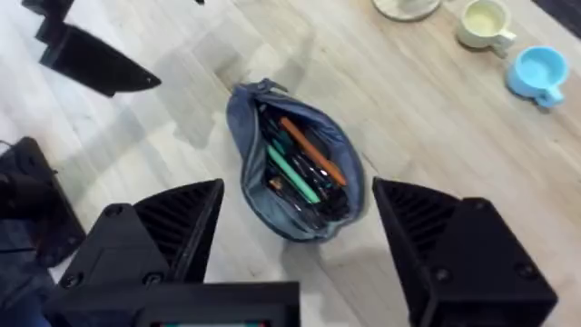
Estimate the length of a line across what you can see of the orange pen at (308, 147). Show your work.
Actual span ≈ 11.4 cm
Edge pixels: (280, 119), (345, 184)
Span in the image = √((345 - 280)² + (184 - 119)²) = 92 px
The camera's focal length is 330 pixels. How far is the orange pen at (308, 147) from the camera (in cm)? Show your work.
Depth = focal length · actual span / span in the image = 330 · 11.4 / 92 = 40.9 cm
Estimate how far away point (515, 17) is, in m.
0.451
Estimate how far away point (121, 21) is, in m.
0.551
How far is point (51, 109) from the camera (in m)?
0.534
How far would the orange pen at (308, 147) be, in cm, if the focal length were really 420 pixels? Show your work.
Depth = focal length · actual span / span in the image = 420 · 11.4 / 92 = 52.0 cm
